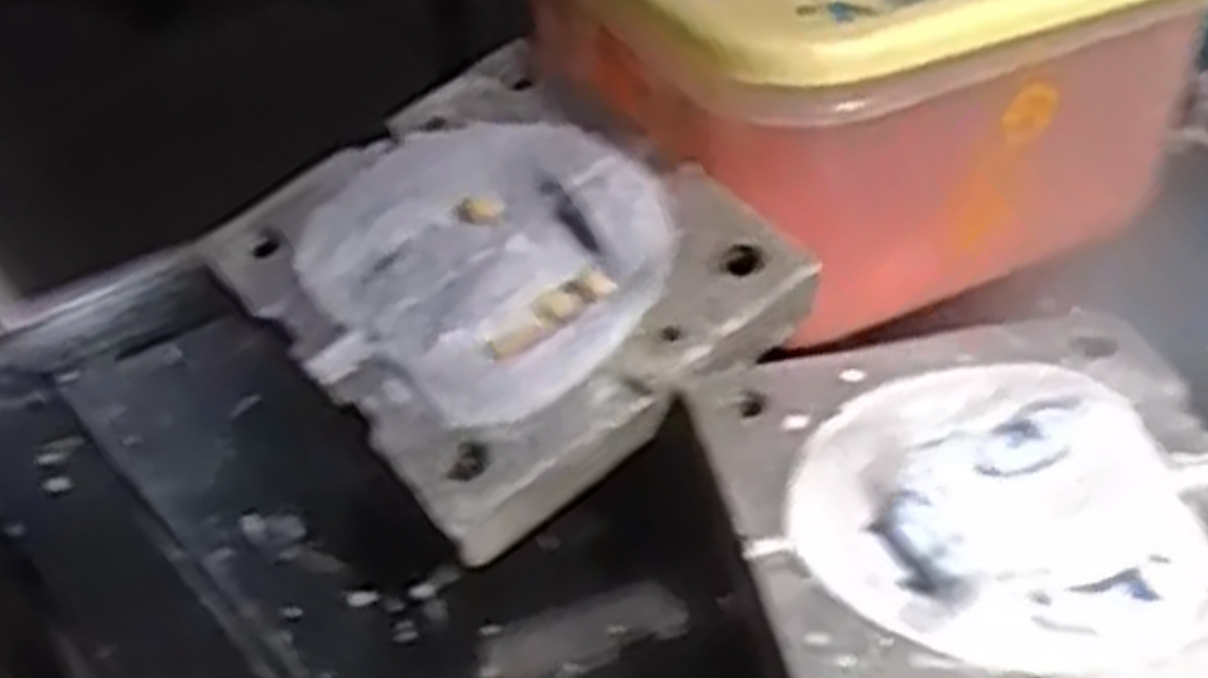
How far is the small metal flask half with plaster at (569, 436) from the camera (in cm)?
40.7
